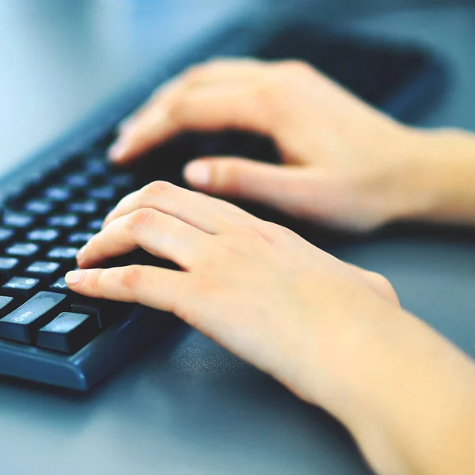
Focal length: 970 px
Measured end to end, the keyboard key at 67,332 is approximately 2 cm.
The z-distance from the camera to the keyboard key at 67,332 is 35 cm.
